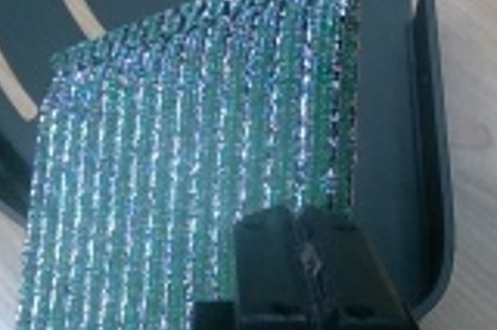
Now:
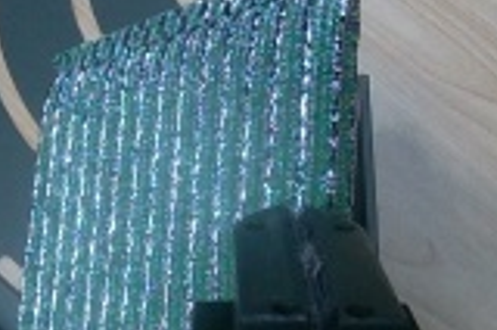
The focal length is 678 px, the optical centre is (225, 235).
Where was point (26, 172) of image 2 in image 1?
hidden
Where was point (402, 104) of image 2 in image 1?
[456, 1]
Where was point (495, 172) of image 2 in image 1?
out of view
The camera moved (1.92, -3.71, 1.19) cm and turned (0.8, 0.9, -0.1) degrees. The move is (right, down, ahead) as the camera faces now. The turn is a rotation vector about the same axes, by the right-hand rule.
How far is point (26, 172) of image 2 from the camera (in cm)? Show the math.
In image 1: hidden, so can't triangulate
Estimated depth ≈ 25.5 cm
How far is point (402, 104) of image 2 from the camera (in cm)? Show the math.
In image 1: (456, 1)
Lens distortion: small
Without the rotation = (456, 1) rotated by (-0.8, -0.9, 0.1) degrees = (444, 13)
Shift in y = 13 - 104 = -91 px
Pixels from centre = 13 - 235 = -222 px
Depth = (focal length · move down - pixels from centre · move ahead) / shift = (678 · (-3.71) - (-222) · 1.19) / (-91) = (-2515.38 - (-264.18)) / (-91) = -2251.2 / (-91) = 24.7 cm
